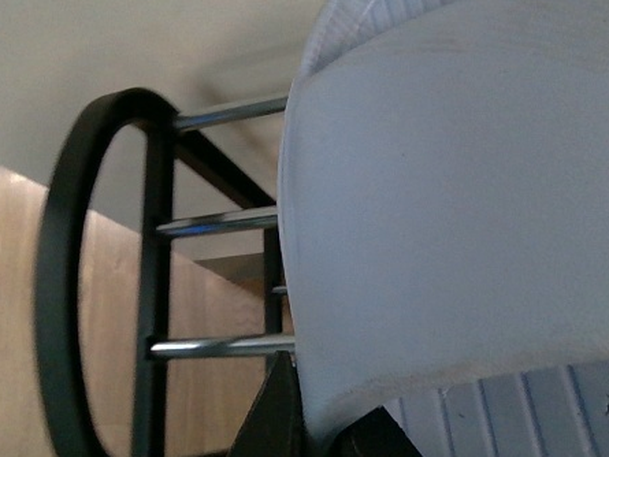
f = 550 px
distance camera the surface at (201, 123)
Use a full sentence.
In camera coordinates, the surface at (201, 123) has a depth of 27.7 cm.
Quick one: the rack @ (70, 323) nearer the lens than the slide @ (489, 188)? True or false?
false
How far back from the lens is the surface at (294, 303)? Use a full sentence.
Judging by eye, the surface at (294, 303) is 9.0 cm from the camera.
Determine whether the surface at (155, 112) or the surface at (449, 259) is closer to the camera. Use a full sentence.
Looking at the surface at (155, 112) and the surface at (449, 259), the camera sits closer to the surface at (449, 259).
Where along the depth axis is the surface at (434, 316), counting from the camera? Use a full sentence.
The surface at (434, 316) appears at a camera distance of 7.4 cm.
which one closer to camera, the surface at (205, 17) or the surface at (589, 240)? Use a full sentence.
Measured from the camera, the closer of the surface at (205, 17) and the surface at (589, 240) is the surface at (589, 240).
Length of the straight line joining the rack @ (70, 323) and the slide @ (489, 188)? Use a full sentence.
A straight line from the rack @ (70, 323) to the slide @ (489, 188) would be 16.0 cm long.
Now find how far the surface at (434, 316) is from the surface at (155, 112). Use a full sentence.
Taking depth into account, the surface at (155, 112) and the surface at (434, 316) are 22.3 cm apart.
